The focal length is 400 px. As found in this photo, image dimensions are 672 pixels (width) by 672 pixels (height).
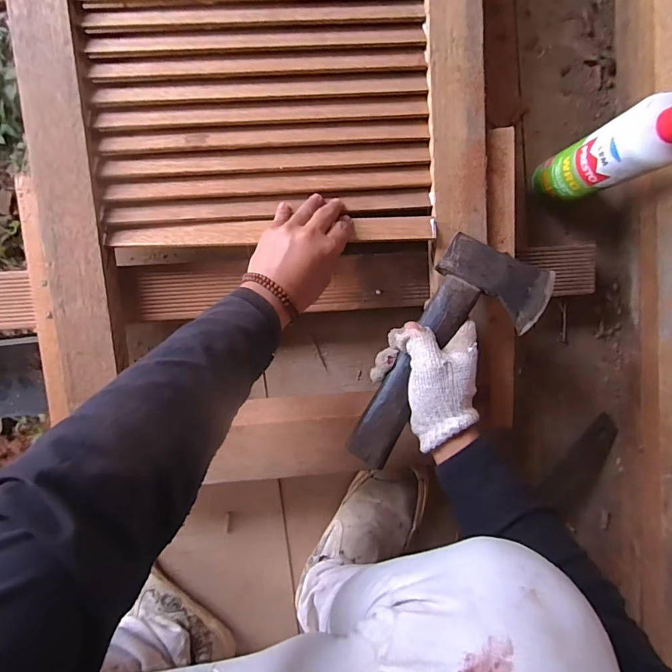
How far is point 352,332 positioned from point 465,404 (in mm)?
199

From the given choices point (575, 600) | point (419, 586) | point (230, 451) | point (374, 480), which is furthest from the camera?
point (374, 480)

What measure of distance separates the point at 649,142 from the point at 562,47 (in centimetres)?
25.6

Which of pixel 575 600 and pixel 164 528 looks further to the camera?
pixel 164 528

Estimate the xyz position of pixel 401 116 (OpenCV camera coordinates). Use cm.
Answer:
(7.6, -25.4, 46.9)

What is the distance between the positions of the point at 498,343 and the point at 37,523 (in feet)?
1.506

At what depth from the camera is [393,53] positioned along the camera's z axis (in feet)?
1.511

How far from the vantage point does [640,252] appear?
0.526 m

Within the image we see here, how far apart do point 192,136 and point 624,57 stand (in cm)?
55.8

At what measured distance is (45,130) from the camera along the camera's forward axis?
43.6 cm

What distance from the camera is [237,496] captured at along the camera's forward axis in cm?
57.8

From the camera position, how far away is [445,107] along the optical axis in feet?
1.489

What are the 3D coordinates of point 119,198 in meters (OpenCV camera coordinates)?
(-0.245, -0.156, 0.460)

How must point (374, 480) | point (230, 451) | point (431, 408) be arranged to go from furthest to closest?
point (374, 480) > point (230, 451) > point (431, 408)

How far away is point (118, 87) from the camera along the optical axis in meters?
0.448

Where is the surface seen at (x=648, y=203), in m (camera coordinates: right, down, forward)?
(0.389, -0.165, 0.504)

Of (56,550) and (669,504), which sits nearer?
(56,550)

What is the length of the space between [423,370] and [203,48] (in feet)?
1.390

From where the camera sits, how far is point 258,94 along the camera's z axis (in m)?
0.458

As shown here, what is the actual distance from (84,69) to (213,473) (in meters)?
0.476

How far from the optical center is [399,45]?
461mm

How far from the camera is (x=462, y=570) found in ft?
0.836

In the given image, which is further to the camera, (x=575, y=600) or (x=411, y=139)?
(x=411, y=139)
